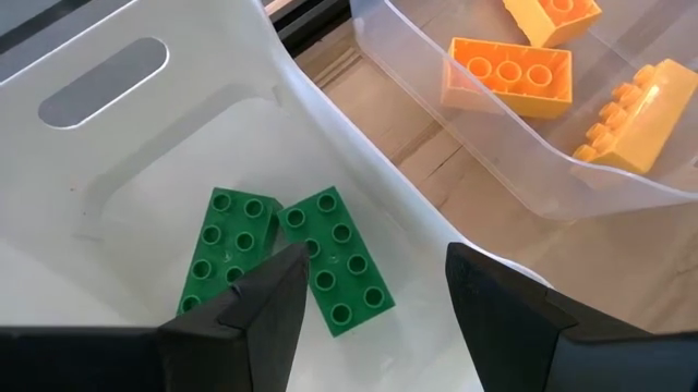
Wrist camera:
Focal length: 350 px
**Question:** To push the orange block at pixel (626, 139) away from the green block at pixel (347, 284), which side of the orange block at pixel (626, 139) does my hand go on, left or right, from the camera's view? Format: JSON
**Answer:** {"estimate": "left"}

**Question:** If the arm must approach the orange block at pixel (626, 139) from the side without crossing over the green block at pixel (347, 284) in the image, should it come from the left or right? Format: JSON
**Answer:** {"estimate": "right"}

